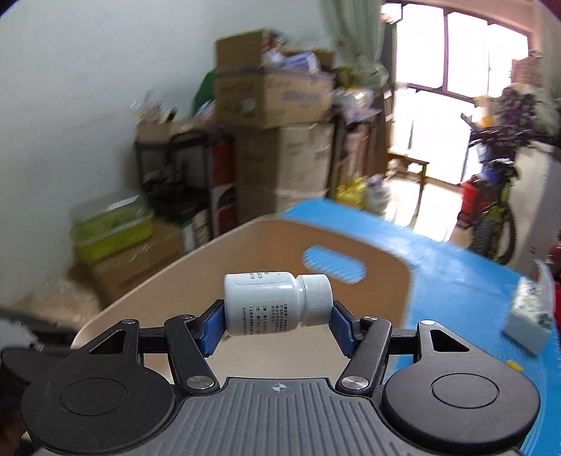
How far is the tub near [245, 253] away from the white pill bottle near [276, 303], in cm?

20.5 centimetres

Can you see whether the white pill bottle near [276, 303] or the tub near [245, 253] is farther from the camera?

the tub

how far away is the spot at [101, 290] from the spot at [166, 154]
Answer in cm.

71.9 centimetres

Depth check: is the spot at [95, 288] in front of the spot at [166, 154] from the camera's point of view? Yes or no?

yes

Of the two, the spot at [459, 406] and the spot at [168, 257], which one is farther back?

the spot at [168, 257]

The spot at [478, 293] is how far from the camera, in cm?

37.6 centimetres

